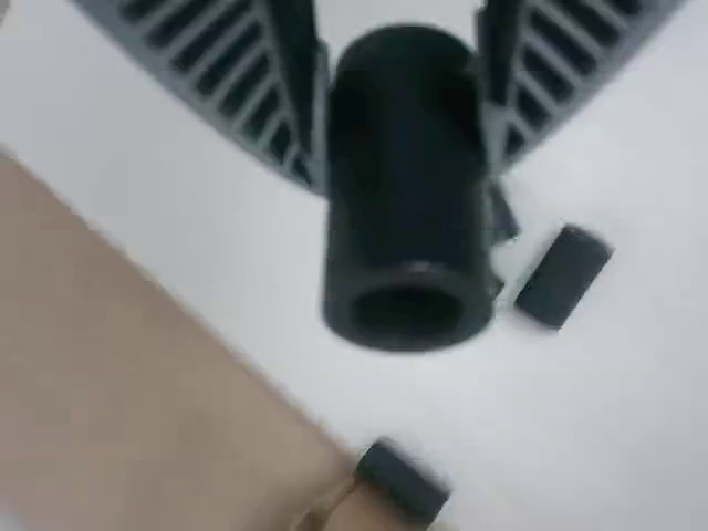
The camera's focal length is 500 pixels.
Say whether the spot at pixel (514,344) sits closer to the lens than the spot at pixel (268,510) does. True or false?

false

Say whether the spot at pixel (684,257) sits closer to the lens than the spot at pixel (83,237) does. True or false?

false

I'd like the distance from the camera to the spot at pixel (293,204).

38.5 cm

what is distance between the spot at pixel (419,433) and the spot at pixel (293,204)

19.1 cm

What's the camera's distance to the spot at pixel (419,433)?

35.4 cm

Estimate how far the spot at pixel (684,257) lies from the spot at pixel (268,510) in the physical scene.

37.2 cm

what's the real distance the spot at pixel (514,344) to the spot at pixel (84,174)

34.2 cm

the spot at pixel (84,174) further than 50 cm from cam
True or false?

false

